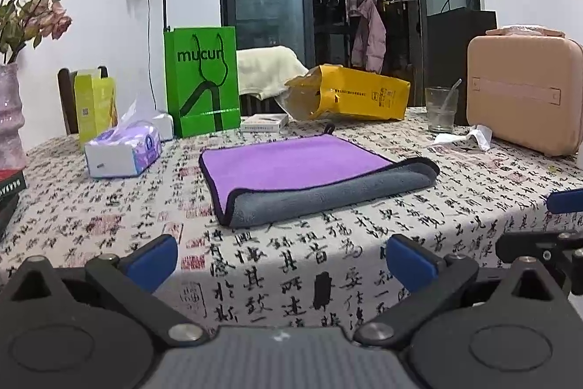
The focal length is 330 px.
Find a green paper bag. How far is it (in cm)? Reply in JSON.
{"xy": [200, 57], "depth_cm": 75.6}
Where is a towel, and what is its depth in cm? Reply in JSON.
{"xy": [263, 69], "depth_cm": 168.3}
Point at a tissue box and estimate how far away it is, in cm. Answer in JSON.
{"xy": [122, 151], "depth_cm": 48.1}
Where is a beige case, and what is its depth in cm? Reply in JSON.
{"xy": [531, 88], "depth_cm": 49.4}
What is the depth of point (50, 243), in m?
0.287
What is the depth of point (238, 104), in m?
0.848
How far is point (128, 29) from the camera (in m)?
1.790
